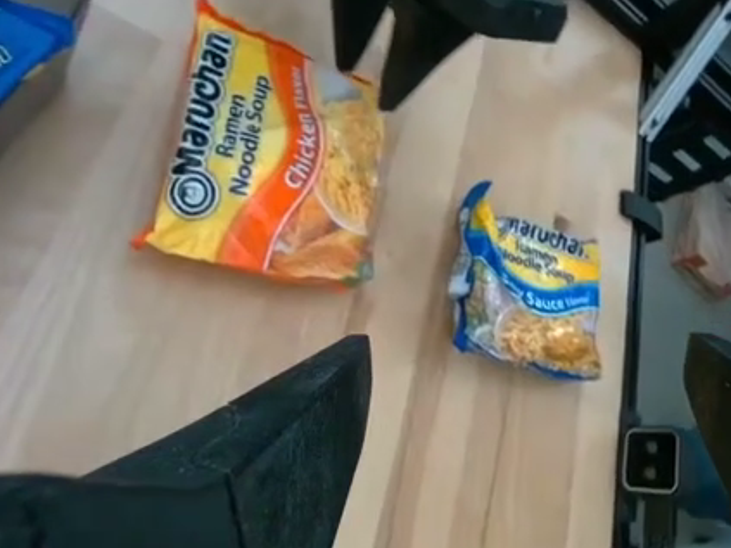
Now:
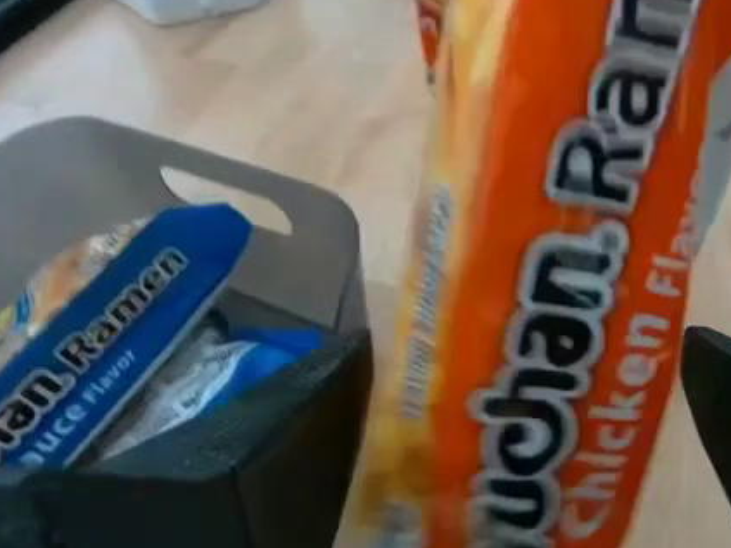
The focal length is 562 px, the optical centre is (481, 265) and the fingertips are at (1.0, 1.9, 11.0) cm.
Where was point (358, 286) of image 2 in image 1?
[88, 2]
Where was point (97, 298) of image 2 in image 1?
out of view
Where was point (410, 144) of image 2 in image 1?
out of view
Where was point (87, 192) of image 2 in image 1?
out of view
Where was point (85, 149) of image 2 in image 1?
out of view
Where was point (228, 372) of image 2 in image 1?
out of view
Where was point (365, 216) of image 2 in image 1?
out of view
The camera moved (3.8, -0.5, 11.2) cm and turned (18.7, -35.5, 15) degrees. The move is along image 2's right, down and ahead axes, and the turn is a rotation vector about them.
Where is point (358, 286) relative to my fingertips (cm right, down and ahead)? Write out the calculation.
In image 1: (88, 2)
Lens distortion: small
Corrected for the turn = (88, 2) rotated by (-18.7, 35.5, -15) degrees = (477, 276)
Parallax in x = 477 - 358 = 119 px
Pixels from centre = 477 - 481 = -4 px
Depth = (focal length * move right - pixels from centre * move ahead) / parallax = (562 * 3.8 - (-4) * 11.2) / 119 = (2135.6 - (-44.8)) / 119 = 2180.4 / 119 = 18.3 cm
Right of the camera = (x - centre x) * depth / focal length = (358 - 481) * 18.3 / 562 = -4.0 cm
Down from the camera = (y - centre y) * depth / focal length = (286 - 265) * 18.3 / 562 = 0.7 cm
Offset = (right, down, depth) - fingertips = (-4.0, 0.7, 18.3) - (1.0, 1.9, 11.0) = (-5.0, -1.2, 7.3) cm
Would closing now pinch that exact spot? no
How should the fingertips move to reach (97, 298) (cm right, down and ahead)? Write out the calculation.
In image 1: out of view, so can't triangulate
Estimated depth ≈ 14.1 cm
Right of the camera ≈ -9.8 cm
Down from the camera ≈ 0.8 cm
Offset = (right, down, depth) - fingertips = (-9.8, 0.8, 14.1) - (1.0, 1.9, 11.0) = (-10.8, -1.1, 3.1) cm
Would closing now pinch that exact spot? no
